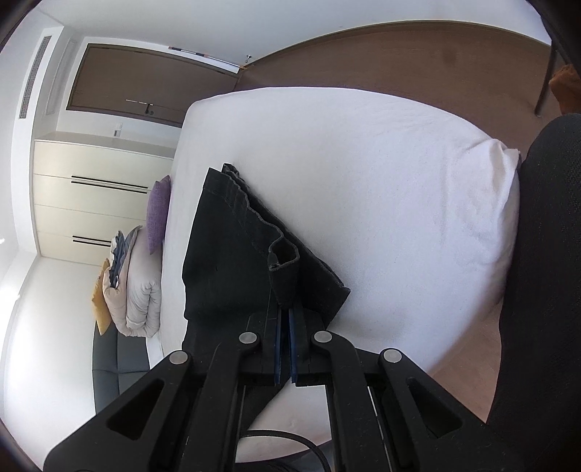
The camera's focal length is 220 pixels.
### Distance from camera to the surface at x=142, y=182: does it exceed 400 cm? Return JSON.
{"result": false}

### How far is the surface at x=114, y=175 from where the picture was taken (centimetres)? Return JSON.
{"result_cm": 190.8}

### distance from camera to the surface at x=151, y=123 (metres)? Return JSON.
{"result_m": 2.283}

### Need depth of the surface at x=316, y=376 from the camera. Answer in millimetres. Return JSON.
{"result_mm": 63}

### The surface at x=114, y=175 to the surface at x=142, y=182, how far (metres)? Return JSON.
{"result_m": 0.378}

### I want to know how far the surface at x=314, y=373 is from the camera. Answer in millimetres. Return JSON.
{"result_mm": 62}

